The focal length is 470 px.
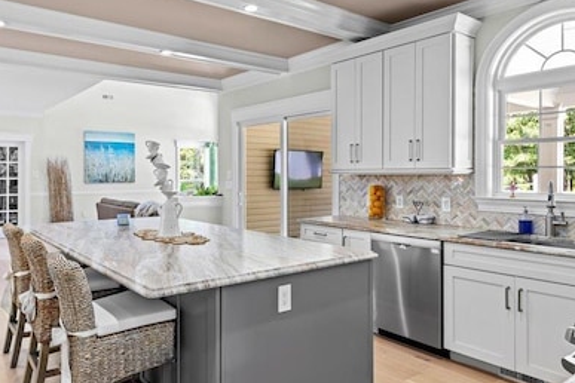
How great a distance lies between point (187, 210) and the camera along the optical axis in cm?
820

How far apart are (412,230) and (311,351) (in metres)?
1.62

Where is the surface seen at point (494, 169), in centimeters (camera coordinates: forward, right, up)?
(382, 156, 17)

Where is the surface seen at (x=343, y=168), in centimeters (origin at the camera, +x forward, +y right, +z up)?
(444, 50, 21)

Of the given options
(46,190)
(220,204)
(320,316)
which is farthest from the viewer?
(46,190)

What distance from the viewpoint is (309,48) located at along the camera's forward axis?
5046mm

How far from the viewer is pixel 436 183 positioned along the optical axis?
4.09m

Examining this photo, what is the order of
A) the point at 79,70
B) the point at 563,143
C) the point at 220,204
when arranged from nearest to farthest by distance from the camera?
the point at 563,143 → the point at 79,70 → the point at 220,204

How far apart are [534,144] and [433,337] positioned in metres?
1.59

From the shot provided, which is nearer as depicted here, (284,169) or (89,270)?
(89,270)

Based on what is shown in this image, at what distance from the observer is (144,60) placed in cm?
521

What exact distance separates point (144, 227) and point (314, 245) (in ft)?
4.58

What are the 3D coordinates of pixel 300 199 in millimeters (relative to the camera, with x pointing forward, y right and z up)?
(5902, 144, -101)

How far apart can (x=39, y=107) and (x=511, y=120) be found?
7.64 m

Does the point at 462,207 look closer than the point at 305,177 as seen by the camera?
Yes

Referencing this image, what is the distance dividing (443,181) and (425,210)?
289 millimetres

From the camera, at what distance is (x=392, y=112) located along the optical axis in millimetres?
3999

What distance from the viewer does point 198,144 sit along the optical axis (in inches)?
405

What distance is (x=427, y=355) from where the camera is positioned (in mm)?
3502

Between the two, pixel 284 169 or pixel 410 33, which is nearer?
pixel 410 33

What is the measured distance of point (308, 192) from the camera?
5905 mm

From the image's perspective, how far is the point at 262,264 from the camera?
2.17 metres

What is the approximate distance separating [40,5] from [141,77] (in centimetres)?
224
